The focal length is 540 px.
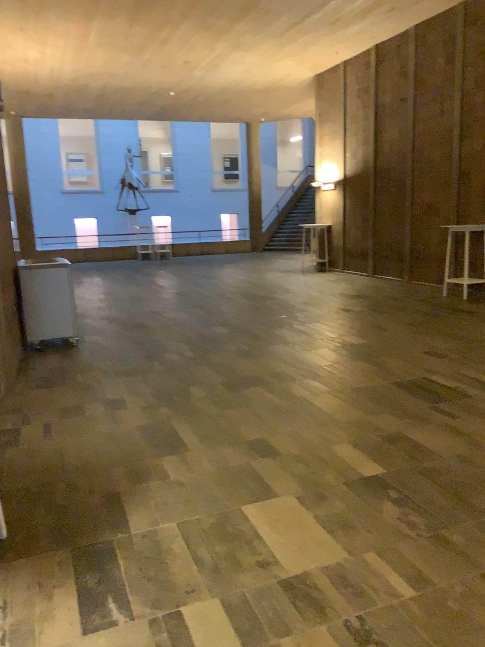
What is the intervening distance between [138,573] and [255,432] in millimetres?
1573

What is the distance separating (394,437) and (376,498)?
0.84 metres

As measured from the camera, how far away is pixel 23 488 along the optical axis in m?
3.09

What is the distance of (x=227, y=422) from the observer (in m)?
3.95

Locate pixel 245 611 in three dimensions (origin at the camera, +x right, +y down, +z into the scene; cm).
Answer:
(1, 113, 206)

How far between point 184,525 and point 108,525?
0.38 m

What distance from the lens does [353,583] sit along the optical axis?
7.26ft

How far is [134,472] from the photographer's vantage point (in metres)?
3.23

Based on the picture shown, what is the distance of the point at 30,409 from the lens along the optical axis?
430 centimetres

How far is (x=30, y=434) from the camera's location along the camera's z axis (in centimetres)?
383

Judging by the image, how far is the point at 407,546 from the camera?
2.45 meters

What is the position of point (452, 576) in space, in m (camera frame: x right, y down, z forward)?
(0.88, 1.09, 2.25)

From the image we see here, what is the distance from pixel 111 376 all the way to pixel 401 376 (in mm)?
2664

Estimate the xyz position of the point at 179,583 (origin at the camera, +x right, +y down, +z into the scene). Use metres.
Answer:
(-0.26, 1.12, 2.25)

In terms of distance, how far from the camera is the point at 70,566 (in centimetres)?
240

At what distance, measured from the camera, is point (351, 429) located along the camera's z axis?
12.4ft
